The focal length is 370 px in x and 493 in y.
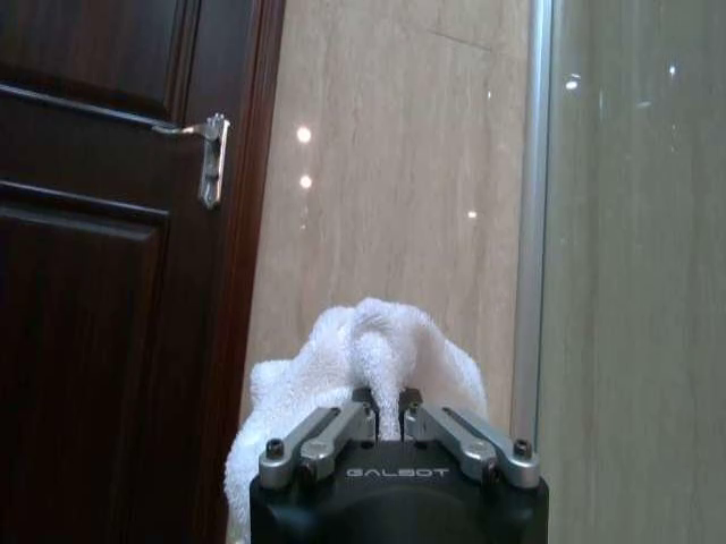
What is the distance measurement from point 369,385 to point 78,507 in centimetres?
75.4

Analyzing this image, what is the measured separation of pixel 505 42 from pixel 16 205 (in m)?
0.99

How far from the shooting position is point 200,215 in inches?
28.84

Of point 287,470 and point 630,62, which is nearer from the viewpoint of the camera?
point 287,470

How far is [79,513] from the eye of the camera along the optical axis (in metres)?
0.66

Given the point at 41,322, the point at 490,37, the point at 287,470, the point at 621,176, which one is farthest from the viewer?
the point at 490,37

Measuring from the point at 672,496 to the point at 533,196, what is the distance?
0.44m

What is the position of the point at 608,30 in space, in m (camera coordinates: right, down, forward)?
(0.398, -0.305, 0.607)

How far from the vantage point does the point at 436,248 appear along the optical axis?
721mm

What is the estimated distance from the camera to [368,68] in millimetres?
721

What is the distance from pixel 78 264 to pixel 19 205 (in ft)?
0.42

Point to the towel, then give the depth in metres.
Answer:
(374, 353), 0.200 metres

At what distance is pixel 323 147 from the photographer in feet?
2.27

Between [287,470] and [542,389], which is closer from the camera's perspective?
[287,470]

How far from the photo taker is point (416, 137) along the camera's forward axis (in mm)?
730

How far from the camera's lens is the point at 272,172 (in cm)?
66.9

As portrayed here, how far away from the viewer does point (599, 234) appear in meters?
0.59

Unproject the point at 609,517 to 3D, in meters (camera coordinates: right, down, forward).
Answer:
(0.334, 0.250, 0.505)
